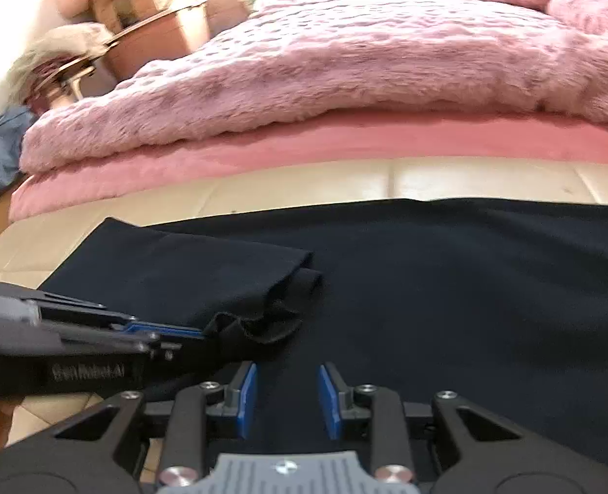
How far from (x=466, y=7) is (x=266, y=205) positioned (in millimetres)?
1052

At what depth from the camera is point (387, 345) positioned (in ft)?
0.616

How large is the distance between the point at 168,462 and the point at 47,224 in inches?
25.26

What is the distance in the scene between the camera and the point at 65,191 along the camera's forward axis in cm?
57.5

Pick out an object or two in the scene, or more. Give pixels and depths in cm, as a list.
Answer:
- fluffy pink blanket (341, 68): 40.0 cm
- pink sheet (242, 150): 45.6 cm

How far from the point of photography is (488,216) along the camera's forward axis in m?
0.253

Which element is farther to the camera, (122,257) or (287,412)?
(122,257)

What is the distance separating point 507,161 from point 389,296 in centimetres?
21.7

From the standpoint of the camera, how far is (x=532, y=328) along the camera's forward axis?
6.54 inches

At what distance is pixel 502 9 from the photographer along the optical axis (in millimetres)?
829

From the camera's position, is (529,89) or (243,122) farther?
(243,122)

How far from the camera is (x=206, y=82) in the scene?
45.8 cm

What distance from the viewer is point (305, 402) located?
174 mm

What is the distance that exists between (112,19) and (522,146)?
2.094 m

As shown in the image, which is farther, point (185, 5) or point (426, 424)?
point (185, 5)

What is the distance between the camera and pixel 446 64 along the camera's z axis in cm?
35.8

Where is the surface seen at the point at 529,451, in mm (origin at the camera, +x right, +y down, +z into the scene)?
(46, 39, 53)

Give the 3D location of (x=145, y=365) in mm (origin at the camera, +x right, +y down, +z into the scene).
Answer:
(-74, 54, 151)
